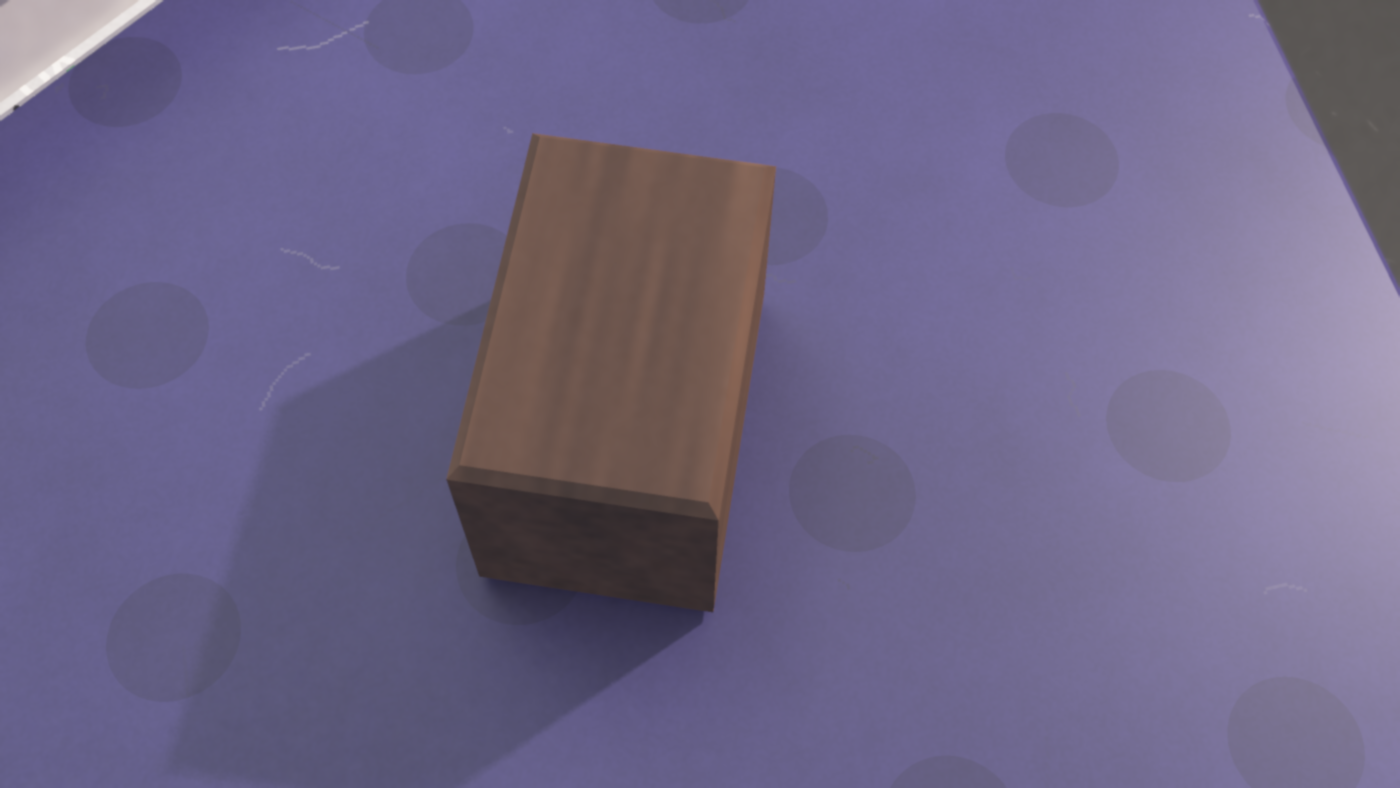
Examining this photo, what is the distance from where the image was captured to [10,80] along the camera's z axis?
254 mm

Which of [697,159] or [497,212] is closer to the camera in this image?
[697,159]

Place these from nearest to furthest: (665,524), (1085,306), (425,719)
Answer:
(665,524) < (425,719) < (1085,306)

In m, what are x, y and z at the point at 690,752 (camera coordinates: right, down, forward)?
(-0.001, 0.048, 0.211)

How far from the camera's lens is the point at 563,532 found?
19.9cm

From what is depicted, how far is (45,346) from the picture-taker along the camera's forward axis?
237 millimetres

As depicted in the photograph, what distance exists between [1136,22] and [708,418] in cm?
12.4

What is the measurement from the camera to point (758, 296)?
214mm

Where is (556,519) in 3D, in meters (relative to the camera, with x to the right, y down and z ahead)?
(-0.018, 0.016, 0.195)

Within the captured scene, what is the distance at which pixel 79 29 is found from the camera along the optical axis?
259mm

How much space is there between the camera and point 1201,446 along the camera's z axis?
0.23 meters

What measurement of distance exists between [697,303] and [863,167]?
6.5 cm

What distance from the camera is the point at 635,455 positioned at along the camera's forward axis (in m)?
0.19

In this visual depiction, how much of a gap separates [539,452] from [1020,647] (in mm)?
75

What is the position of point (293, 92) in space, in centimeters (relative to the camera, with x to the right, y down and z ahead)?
(-6.7, -4.9, 25.8)

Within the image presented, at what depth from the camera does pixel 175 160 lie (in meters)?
0.25

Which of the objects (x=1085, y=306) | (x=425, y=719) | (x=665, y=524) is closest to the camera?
(x=665, y=524)

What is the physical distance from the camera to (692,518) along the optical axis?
18.8 centimetres

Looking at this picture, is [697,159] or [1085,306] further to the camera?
[1085,306]

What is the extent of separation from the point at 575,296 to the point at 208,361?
6.9 cm

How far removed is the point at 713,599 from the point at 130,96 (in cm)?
13.0

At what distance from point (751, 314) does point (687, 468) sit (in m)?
0.02
